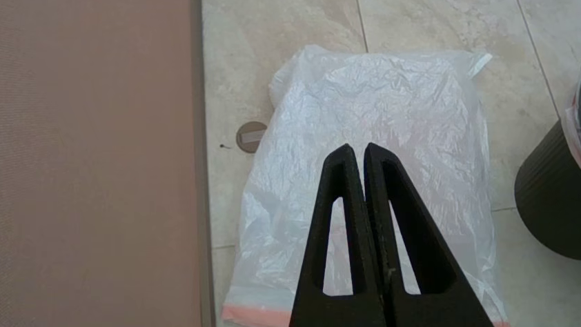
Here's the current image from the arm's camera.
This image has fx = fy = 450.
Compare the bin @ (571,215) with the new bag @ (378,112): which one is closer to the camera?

Of the bin @ (571,215) and the new bag @ (378,112), the one in front from the camera's view is the bin.

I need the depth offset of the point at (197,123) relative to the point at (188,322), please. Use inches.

With the point at (188,322) set to zero depth, the point at (197,123) sits at 7.3 inches.

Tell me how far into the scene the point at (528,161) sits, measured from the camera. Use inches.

From the look of it, the point at (528,161) is 25.7 inches from the camera.

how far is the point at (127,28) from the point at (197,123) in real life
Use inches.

Going straight from the point at (197,123) to the point at (127,28) covers 8.8 inches.

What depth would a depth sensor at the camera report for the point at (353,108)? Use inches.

The distance between the lens and the point at (353,108) is 26.2 inches.

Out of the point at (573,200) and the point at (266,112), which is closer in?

Of the point at (573,200) and the point at (266,112), the shallower in depth is the point at (573,200).

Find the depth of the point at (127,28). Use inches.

The camera is separated from the point at (127,28) by 20.3 inches.

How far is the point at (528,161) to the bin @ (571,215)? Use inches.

The distance from the point at (528,161) to the bin @ (571,215) is 5.0 inches.

